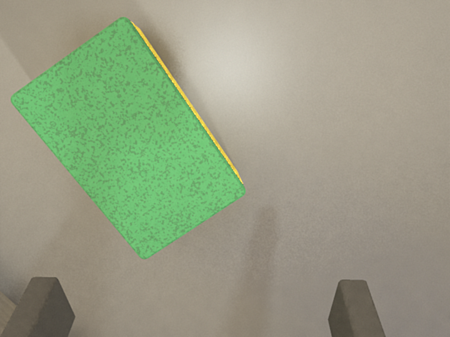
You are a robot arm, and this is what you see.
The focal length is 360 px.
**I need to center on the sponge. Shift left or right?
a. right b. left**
b.

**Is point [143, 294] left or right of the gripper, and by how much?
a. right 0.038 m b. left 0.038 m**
b.

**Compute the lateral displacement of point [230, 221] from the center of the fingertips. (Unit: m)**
Right 0.009 m.

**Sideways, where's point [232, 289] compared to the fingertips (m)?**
Right 0.011 m.

